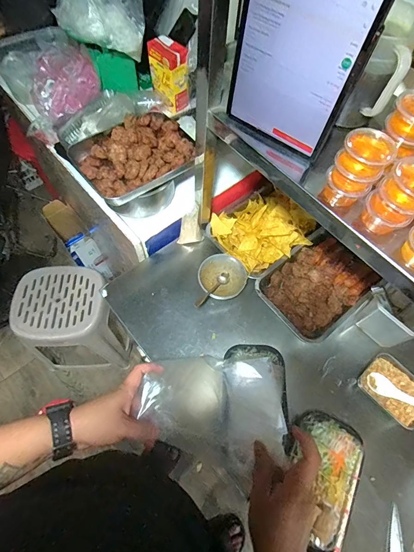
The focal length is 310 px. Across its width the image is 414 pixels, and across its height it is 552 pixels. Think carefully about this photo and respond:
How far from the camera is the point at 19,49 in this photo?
929 mm

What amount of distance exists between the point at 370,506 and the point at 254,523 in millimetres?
386

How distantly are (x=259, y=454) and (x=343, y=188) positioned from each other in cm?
37.6

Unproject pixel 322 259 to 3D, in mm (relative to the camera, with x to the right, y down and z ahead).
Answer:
(299, -42, 797)

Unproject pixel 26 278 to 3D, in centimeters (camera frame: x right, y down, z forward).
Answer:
(-67.9, 0.8, 115.8)

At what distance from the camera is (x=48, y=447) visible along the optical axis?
38.8 cm

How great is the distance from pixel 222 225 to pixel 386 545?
730 mm

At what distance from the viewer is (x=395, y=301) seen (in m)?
0.717

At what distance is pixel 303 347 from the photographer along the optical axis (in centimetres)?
73.2

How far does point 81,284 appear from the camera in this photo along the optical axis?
1160 mm

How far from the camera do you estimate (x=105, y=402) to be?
441mm

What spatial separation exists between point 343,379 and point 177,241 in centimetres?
52.5

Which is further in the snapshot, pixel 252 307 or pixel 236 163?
pixel 236 163

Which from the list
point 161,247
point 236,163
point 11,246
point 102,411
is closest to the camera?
point 102,411

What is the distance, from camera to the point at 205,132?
1.797 ft

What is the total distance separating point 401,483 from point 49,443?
2.418 ft

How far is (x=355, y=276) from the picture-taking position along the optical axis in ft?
2.552

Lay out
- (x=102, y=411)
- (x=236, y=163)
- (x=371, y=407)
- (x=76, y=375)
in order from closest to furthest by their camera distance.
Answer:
(x=102, y=411)
(x=371, y=407)
(x=236, y=163)
(x=76, y=375)

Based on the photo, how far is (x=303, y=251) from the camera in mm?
796

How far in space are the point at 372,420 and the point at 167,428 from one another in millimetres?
460

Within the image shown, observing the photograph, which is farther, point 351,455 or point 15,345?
point 15,345

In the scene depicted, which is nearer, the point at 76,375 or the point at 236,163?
the point at 236,163

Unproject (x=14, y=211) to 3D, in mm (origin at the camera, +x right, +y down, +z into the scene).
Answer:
(-1167, -393, 1862)
